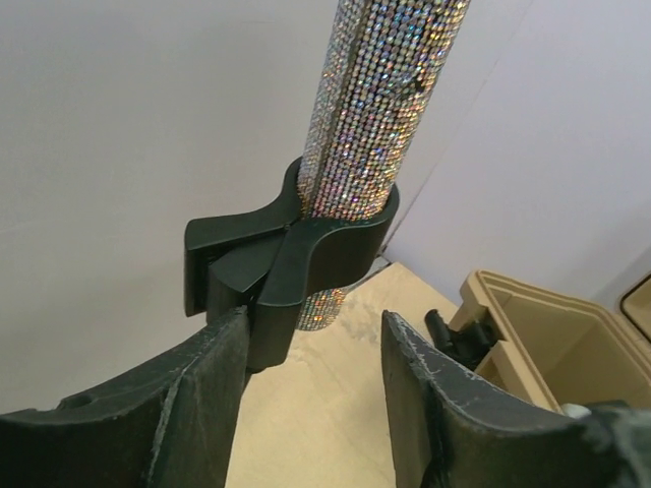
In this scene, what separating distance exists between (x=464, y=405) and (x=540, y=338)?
57.8 centimetres

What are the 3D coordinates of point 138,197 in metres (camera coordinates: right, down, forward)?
(-0.115, -0.028, 0.272)

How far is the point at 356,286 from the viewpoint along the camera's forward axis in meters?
0.705

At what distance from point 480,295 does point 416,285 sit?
1.012 ft

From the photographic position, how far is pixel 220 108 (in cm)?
28.0

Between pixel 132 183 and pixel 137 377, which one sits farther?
pixel 132 183

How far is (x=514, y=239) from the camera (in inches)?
28.28

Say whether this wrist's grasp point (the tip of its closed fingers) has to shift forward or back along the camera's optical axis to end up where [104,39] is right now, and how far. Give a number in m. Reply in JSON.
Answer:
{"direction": "forward", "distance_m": 0.051}

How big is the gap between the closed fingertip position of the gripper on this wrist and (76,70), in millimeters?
157

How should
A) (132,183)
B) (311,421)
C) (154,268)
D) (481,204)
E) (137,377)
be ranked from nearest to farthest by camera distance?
(137,377), (132,183), (154,268), (311,421), (481,204)

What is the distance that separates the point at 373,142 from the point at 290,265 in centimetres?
4.7

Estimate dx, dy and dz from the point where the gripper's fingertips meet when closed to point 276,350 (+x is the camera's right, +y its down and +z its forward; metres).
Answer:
(-0.013, 0.011, 0.001)

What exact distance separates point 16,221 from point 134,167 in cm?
6.5

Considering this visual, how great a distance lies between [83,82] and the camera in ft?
0.669

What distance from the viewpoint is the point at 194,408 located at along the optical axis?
89 millimetres

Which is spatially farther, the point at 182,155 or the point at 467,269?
the point at 467,269

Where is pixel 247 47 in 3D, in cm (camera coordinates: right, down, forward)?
(-4.7, -12.0, 26.7)

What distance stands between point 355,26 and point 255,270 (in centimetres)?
7.8

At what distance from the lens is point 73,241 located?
25.3cm

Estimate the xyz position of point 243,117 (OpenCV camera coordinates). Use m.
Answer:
(-0.056, -0.087, 0.302)

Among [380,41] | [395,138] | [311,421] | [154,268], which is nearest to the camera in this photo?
[380,41]

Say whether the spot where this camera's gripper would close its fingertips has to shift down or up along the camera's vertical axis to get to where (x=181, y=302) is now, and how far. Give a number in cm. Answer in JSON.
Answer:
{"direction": "down", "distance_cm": 2.5}

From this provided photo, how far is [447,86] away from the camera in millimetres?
566

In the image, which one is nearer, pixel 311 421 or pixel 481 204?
pixel 311 421

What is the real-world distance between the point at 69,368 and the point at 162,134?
7.39 inches

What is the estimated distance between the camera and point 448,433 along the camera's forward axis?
63mm

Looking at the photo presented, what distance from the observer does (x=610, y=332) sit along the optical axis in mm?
547
